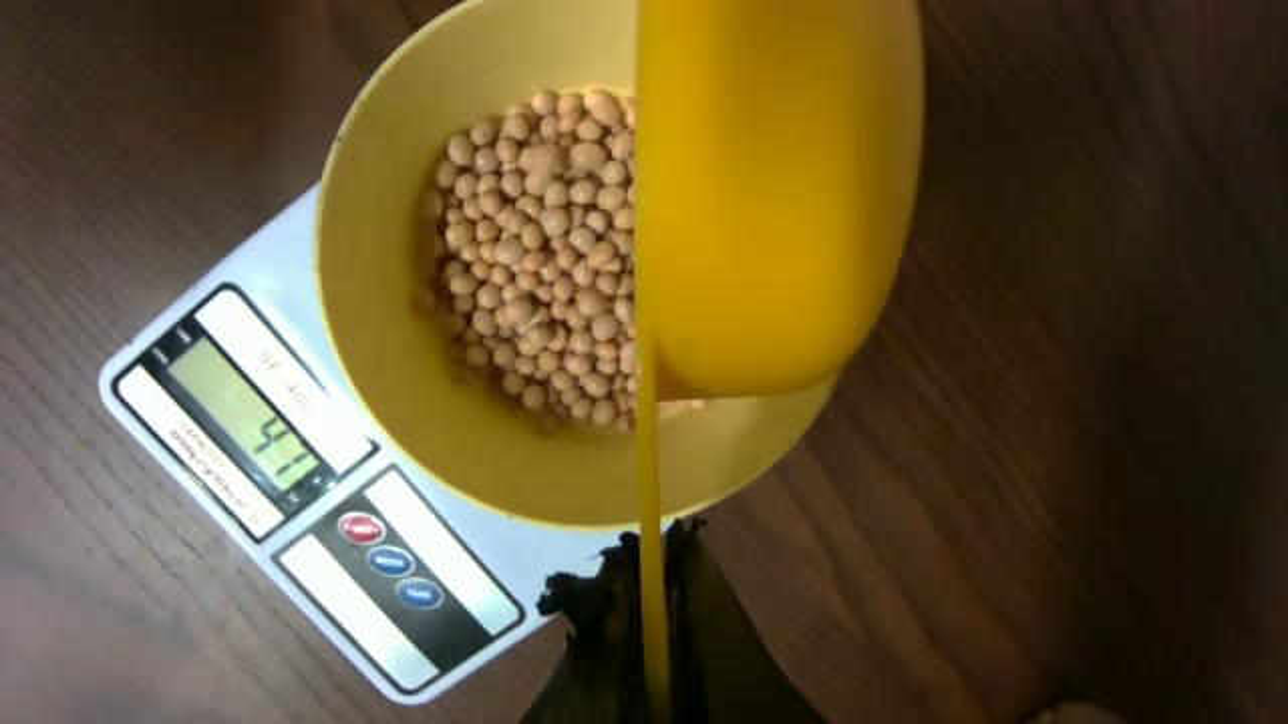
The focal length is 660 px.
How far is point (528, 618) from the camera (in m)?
0.216
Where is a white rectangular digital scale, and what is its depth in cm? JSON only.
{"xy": [413, 572], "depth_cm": 21.3}
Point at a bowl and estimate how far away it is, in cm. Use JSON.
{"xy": [508, 49], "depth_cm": 14.6}
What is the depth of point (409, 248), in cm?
16.3
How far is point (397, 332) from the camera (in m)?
0.157
